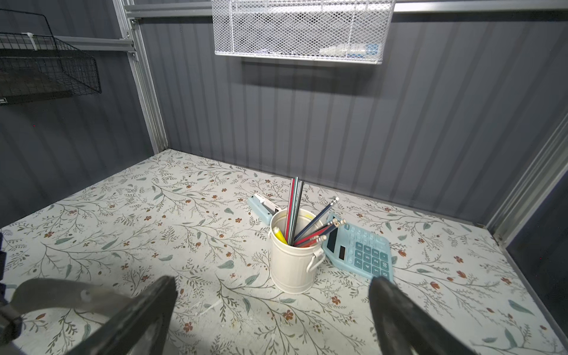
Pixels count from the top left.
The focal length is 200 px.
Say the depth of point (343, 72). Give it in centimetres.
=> 52.9cm
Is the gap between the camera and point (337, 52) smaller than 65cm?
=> yes
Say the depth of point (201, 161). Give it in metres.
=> 0.786m
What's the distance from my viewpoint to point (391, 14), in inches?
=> 14.3in
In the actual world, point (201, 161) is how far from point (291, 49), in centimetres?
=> 52.0cm
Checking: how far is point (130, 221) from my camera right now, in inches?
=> 20.1in
